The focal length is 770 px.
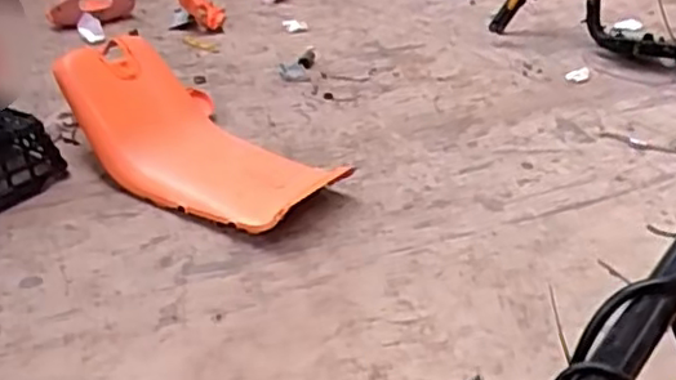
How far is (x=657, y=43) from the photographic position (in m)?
2.64

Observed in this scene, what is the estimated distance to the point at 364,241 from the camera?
5.147 ft

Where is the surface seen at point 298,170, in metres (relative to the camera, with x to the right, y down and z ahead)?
(-0.086, -0.042, 1.664)

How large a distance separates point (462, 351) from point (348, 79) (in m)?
1.19

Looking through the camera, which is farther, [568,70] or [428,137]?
[568,70]

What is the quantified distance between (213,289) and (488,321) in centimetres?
49.0

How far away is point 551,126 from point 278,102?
30.38 inches

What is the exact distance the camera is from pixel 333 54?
245.3 centimetres

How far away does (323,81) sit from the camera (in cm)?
227.2

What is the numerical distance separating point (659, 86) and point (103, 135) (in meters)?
1.77

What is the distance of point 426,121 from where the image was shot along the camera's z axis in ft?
6.91

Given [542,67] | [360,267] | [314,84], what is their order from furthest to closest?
1. [542,67]
2. [314,84]
3. [360,267]

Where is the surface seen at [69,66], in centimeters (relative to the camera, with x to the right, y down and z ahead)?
(-58.1, -26.7, 162.4)

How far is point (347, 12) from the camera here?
2.74 metres

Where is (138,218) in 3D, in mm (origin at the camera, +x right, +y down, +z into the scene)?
(-404, 58, 1539)

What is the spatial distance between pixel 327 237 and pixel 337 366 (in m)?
0.37

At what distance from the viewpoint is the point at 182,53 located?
91.27 inches

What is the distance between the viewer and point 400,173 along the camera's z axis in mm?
1844

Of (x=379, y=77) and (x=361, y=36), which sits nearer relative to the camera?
(x=379, y=77)

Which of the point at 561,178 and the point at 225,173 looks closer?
the point at 225,173

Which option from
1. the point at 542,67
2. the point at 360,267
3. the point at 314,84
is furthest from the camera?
the point at 542,67

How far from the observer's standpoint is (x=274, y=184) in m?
1.59

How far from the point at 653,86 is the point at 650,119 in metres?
0.24
